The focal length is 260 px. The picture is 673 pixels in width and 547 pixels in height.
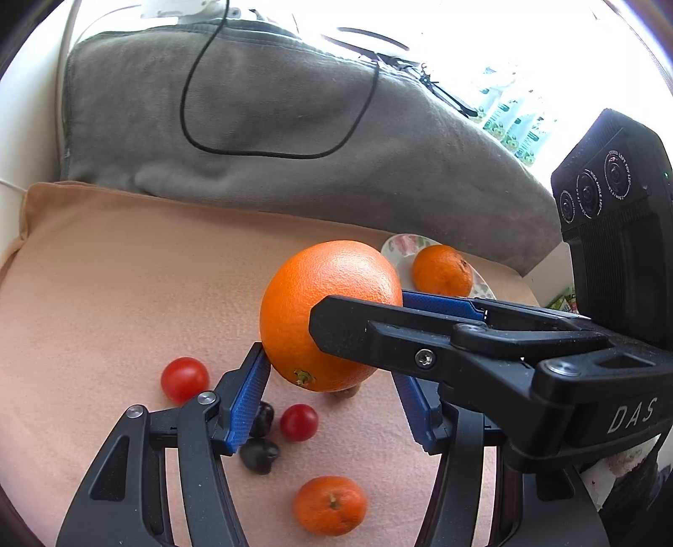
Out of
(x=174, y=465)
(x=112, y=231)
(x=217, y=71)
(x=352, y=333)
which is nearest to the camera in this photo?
(x=352, y=333)

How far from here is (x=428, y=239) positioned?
329mm

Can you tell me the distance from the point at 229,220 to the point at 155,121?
137 mm

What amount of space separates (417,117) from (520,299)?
377 mm

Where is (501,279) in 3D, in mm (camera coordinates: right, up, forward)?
(306, 1, 395)

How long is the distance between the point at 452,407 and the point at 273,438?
0.123m

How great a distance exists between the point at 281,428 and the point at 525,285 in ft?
1.780

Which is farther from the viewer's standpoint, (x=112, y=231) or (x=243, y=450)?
(x=112, y=231)

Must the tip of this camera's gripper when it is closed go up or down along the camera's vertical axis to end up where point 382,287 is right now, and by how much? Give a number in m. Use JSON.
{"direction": "up", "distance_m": 0.032}

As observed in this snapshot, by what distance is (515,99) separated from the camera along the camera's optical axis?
32.4 cm

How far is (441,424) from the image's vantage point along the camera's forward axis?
0.067m

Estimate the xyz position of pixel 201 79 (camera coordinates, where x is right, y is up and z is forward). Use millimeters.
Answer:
(-109, 167, 146)

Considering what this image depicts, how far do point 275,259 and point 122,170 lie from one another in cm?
21.4

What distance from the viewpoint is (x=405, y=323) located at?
0.070 metres

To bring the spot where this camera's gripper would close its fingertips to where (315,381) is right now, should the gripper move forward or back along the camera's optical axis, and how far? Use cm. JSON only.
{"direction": "back", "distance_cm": 3.4}

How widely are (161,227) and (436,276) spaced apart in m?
0.284

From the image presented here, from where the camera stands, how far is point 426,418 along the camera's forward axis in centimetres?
6.9

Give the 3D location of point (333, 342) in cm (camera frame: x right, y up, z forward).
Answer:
(0.1, -2.0, 8.0)

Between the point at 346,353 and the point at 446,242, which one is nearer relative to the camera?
the point at 346,353

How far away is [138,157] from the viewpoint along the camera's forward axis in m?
0.197

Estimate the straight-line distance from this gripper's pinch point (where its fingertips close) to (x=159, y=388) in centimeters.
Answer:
12.0

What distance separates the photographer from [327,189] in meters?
0.243

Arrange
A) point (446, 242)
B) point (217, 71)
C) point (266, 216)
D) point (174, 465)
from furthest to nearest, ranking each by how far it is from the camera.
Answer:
1. point (446, 242)
2. point (266, 216)
3. point (217, 71)
4. point (174, 465)

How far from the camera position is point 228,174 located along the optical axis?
0.739ft

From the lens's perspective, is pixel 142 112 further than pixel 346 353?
Yes

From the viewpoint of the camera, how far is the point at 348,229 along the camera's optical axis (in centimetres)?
30.3

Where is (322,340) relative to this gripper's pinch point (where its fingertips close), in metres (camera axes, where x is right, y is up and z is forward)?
(-0.003, 0.015, -0.049)
